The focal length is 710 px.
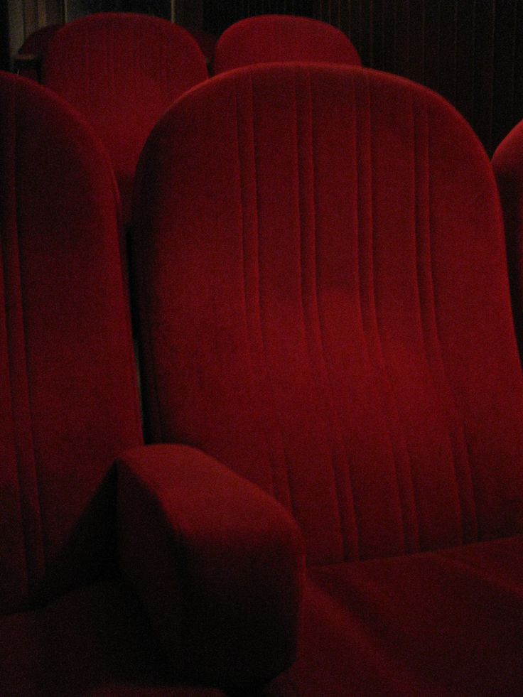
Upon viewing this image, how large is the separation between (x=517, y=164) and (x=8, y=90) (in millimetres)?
501

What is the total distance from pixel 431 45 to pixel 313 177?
108 cm

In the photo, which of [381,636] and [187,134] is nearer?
[381,636]

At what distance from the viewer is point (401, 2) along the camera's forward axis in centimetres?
167

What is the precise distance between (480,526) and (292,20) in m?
1.25

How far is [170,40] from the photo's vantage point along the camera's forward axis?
134cm

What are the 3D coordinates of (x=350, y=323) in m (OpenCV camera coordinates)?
(0.08, -0.02, 0.65)

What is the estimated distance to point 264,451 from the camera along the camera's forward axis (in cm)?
59

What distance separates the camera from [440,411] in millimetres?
653

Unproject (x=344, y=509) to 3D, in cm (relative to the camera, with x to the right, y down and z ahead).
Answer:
(7, 14, 60)

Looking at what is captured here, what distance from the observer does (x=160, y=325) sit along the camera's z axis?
0.58m

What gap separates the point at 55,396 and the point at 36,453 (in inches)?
1.8

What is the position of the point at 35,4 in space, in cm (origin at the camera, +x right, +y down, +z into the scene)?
(-95, -144, 296)

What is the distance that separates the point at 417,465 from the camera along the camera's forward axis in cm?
63

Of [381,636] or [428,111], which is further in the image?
[428,111]

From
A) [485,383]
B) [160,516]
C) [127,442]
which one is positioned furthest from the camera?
[485,383]

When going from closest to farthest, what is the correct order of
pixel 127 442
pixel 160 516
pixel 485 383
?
pixel 160 516, pixel 127 442, pixel 485 383

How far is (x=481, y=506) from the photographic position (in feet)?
2.11

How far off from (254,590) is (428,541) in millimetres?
319

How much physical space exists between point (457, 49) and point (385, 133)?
3.03 feet

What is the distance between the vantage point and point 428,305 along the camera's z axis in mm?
674

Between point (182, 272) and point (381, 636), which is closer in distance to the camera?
point (381, 636)

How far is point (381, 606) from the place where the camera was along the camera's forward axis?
0.49 meters
